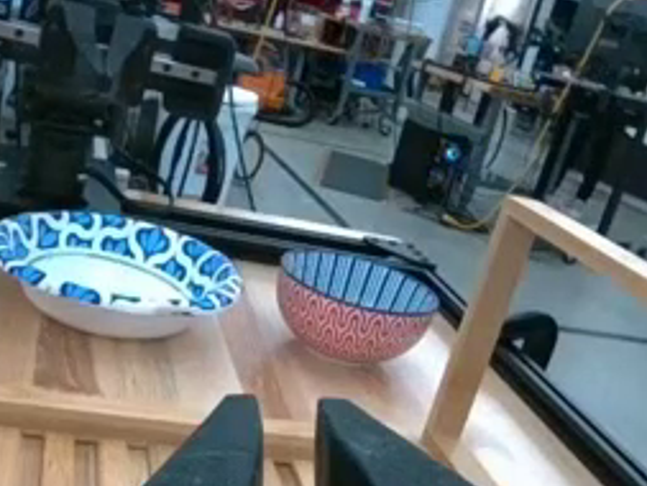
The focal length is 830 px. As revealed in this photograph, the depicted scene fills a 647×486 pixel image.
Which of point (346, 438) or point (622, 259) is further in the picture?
point (622, 259)

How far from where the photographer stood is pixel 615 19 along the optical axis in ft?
15.801

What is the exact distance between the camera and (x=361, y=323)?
22.56 inches

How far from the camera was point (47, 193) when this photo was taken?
706 millimetres

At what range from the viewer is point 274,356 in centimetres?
59.1

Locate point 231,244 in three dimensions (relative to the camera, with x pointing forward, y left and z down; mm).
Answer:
(777, 89, 2)

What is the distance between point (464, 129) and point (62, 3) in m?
4.961

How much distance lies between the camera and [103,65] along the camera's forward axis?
53.9 centimetres

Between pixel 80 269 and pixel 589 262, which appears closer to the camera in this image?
pixel 589 262

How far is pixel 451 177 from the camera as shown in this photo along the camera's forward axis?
544.0 cm

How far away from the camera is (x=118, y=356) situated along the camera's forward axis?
522mm

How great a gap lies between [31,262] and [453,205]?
495.5 centimetres

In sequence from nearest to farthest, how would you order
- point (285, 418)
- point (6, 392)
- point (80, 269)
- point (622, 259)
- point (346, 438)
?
point (346, 438) → point (622, 259) → point (6, 392) → point (285, 418) → point (80, 269)

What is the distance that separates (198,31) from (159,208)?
0.835ft

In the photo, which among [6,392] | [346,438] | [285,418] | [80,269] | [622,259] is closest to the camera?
[346,438]

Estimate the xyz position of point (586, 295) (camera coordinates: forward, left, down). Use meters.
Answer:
(4.588, -1.366, 0.286)

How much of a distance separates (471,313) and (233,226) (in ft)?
1.325

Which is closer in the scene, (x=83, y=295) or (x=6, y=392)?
(x=6, y=392)

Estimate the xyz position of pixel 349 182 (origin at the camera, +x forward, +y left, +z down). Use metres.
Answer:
(5.445, -0.139, -0.381)

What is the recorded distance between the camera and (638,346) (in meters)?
3.967

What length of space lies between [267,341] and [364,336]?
0.256ft

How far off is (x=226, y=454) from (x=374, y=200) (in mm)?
5267

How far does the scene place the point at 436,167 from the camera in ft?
17.965
